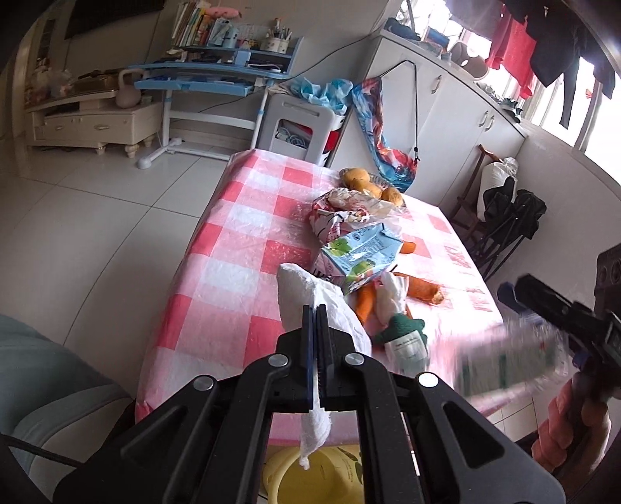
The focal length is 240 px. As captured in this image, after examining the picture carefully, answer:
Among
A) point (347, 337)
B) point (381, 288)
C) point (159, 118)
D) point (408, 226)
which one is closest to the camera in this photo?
point (347, 337)

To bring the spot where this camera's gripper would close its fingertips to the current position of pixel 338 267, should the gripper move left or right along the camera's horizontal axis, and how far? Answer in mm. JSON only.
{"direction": "right", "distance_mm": 28}

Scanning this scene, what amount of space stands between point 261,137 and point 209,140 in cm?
43.9

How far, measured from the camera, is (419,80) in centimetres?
90.3

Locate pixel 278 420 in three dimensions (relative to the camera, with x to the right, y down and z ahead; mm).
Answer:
(-23, 125, 144)

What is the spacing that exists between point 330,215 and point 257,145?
1128 millimetres

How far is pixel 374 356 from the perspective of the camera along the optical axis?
0.214 metres

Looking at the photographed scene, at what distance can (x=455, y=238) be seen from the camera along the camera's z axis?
1.566 feet

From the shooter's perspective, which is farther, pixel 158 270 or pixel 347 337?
pixel 158 270

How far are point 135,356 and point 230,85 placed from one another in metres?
0.960

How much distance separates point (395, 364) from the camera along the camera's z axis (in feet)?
0.662

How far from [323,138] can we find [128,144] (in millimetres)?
1119

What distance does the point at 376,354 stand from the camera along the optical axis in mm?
216

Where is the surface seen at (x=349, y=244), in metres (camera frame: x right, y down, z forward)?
(0.046, -0.009, 0.275)

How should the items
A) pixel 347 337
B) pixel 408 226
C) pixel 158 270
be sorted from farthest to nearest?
pixel 158 270 > pixel 408 226 > pixel 347 337

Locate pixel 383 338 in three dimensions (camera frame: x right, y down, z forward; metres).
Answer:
(0.074, 0.086, 0.220)

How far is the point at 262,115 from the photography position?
1.096m

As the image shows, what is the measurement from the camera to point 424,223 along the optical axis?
0.471m

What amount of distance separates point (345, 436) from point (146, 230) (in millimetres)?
920

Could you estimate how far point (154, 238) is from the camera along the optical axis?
0.748 m

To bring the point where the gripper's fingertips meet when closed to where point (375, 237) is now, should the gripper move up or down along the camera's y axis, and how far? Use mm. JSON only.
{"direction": "up", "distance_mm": 52}

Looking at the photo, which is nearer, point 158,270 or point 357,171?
point 357,171

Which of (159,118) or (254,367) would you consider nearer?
(254,367)

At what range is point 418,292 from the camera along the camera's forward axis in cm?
28.8

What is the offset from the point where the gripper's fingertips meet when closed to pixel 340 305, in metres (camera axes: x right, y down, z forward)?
(0.019, -0.002, 0.012)

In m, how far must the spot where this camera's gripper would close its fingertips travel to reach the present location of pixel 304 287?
0.016

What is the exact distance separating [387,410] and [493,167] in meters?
1.591
